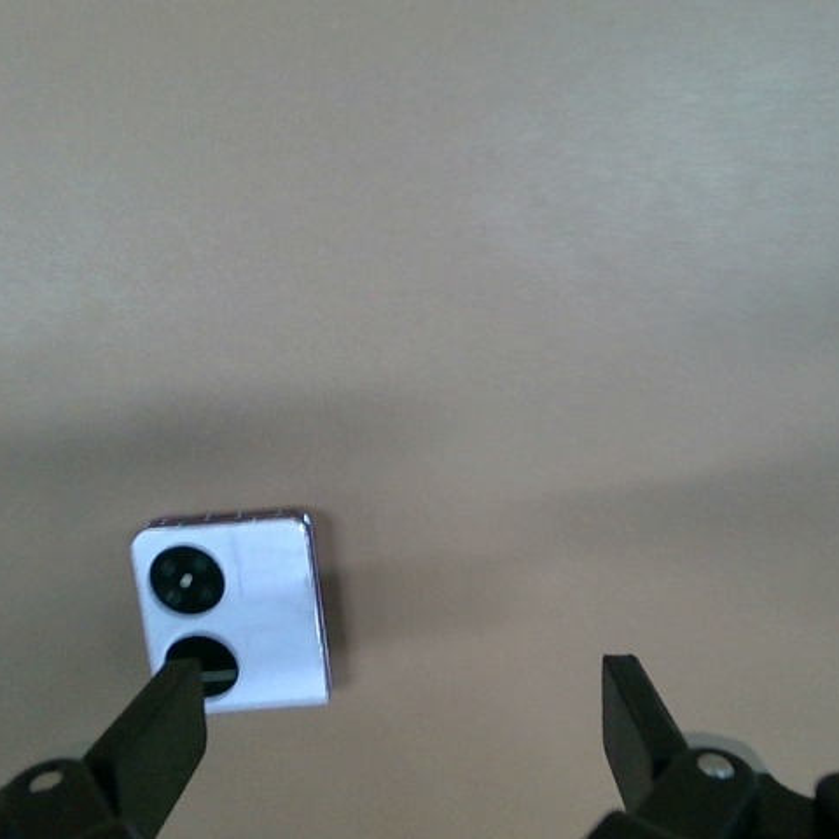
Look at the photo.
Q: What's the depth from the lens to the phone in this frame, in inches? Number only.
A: 10.8
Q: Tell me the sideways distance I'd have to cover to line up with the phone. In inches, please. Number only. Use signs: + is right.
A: -3.0
